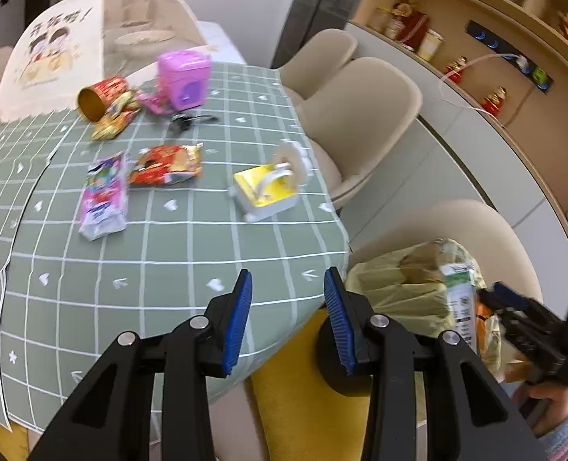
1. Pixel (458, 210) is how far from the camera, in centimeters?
about 32.3 centimeters
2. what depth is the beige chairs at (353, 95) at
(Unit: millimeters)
about 794 millimeters
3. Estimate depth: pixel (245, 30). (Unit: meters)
about 1.498 meters
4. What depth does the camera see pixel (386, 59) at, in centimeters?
about 81.5 centimeters
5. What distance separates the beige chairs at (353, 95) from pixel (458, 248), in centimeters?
about 72.3 centimeters
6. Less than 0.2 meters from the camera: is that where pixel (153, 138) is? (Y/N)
N
